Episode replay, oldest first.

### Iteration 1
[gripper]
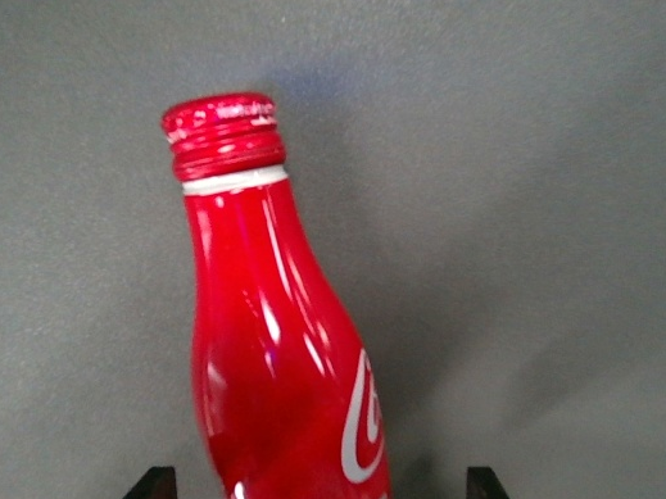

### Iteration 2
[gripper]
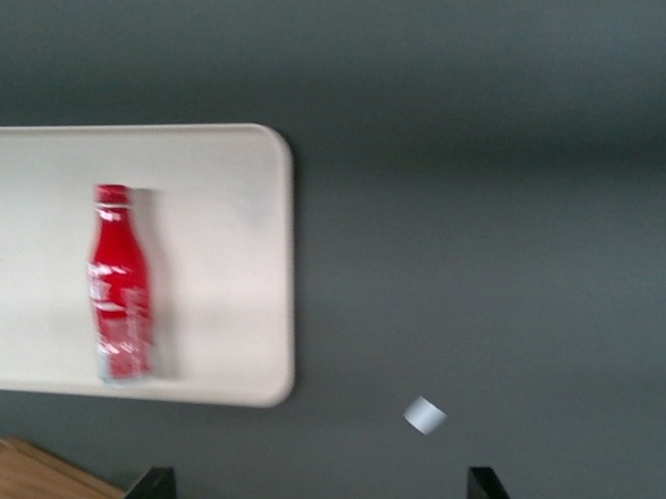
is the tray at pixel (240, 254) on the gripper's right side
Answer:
nope
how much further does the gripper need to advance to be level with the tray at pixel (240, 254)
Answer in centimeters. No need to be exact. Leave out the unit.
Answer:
34
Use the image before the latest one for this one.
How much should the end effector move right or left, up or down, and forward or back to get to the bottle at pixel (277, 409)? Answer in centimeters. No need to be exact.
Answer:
1 to the left; 3 up; 2 back
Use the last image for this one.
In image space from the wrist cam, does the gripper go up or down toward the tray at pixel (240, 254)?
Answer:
up
